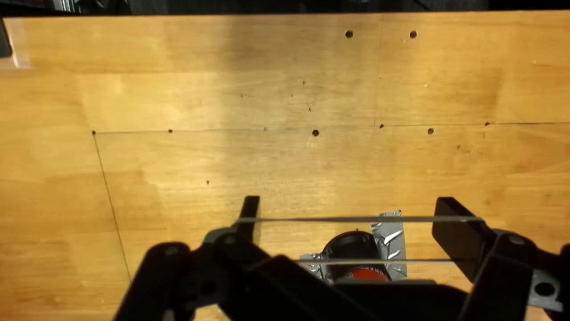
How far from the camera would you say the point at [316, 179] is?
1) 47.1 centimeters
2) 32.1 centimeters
1
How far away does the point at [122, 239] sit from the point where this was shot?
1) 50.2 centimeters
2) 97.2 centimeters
1
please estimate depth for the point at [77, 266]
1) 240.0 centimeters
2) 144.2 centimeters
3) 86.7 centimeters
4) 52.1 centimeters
4
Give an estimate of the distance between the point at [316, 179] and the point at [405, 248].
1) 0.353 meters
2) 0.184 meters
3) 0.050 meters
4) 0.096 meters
2
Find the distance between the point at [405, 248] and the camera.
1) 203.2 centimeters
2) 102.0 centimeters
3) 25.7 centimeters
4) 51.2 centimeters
4
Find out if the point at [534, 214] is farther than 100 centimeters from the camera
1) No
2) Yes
1
